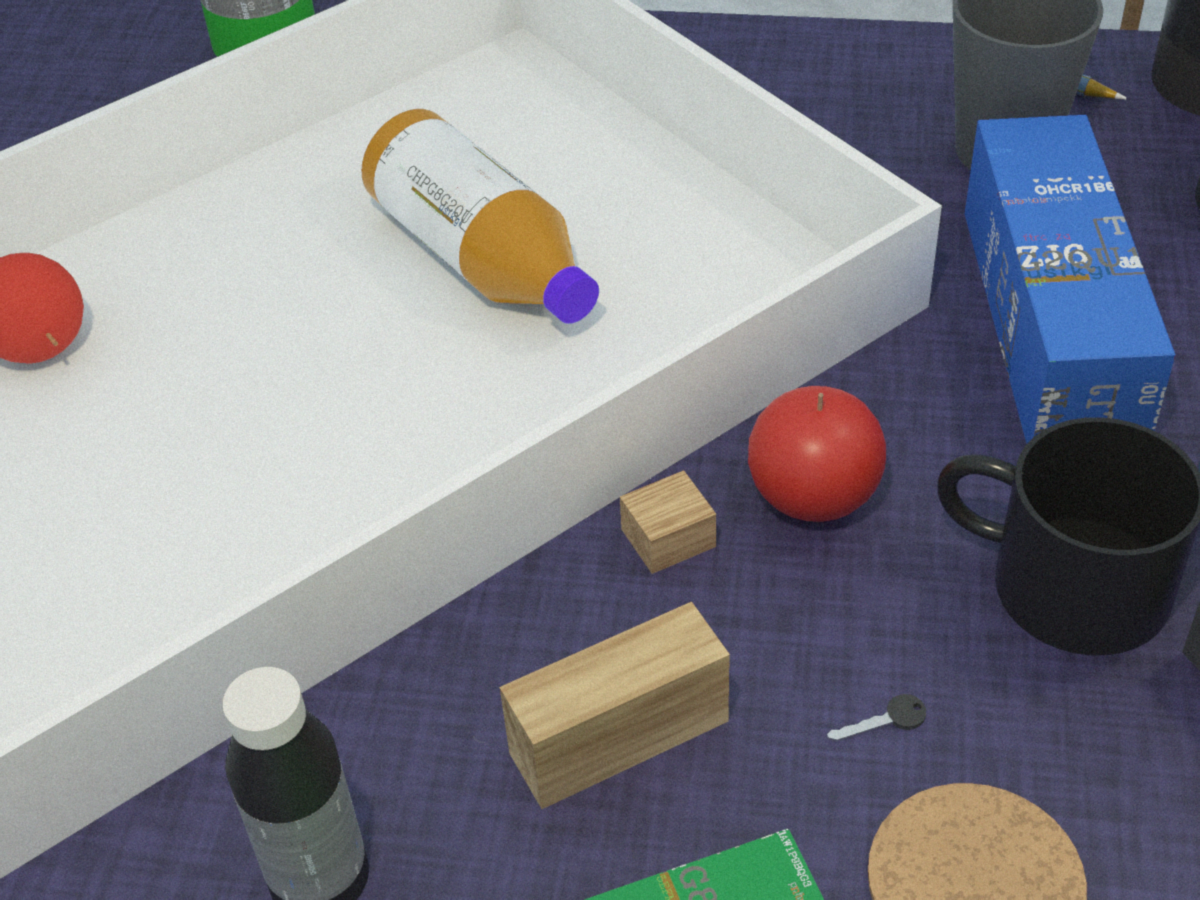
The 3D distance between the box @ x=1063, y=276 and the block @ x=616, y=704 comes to 0.349 m.
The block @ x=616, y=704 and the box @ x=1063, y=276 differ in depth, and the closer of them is the block.
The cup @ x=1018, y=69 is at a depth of 1.007 m.
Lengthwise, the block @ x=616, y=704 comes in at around 0.109 m.
